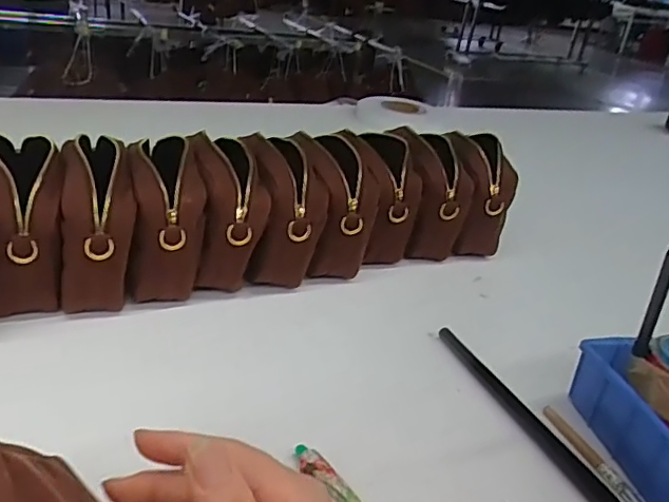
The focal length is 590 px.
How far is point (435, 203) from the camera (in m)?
0.732
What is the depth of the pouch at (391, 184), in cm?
74.7
